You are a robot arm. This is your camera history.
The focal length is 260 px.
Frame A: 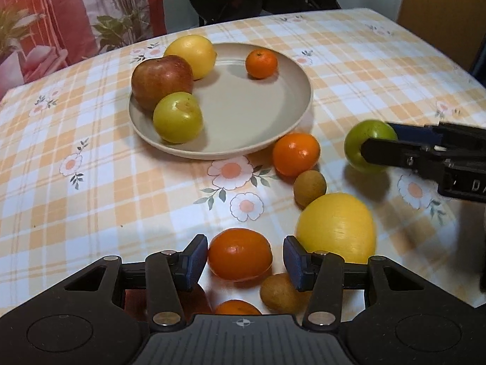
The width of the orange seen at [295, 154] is 1.7 inches.
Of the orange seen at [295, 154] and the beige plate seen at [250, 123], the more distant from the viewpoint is the beige plate.
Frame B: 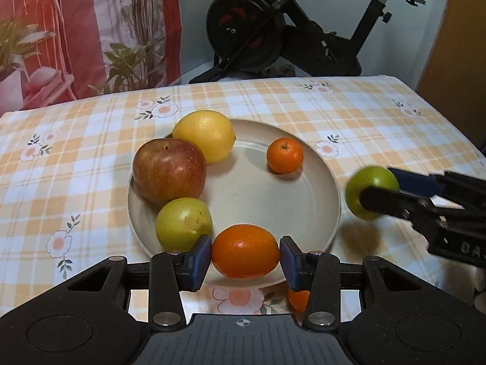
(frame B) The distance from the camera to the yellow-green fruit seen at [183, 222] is 7.3 inches.
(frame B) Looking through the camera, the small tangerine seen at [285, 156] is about 10.4 inches away.
